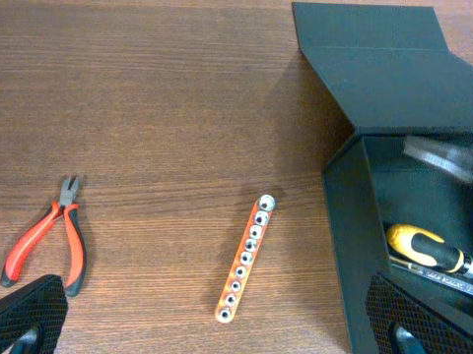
<question>In this wrist-cam shot, is the red-handled pliers at pixel <63, 206> right of the fingers?</question>
<answer>No.</answer>
<question>Looking down the gripper's axis, how far ahead of the tips is the red-handled pliers at pixel <63, 206>?</question>
<answer>Around 182 mm.</answer>
